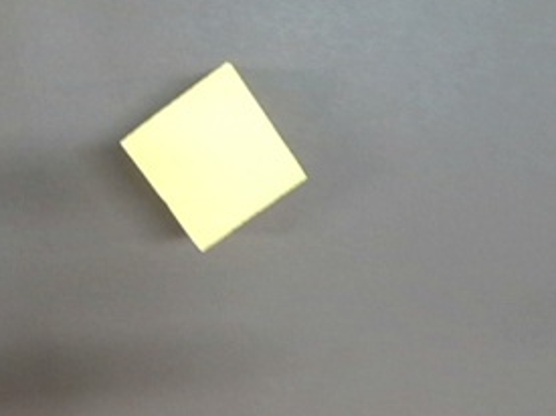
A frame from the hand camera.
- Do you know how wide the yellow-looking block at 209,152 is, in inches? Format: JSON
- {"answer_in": 2.3}
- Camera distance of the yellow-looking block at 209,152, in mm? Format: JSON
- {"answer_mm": 352}
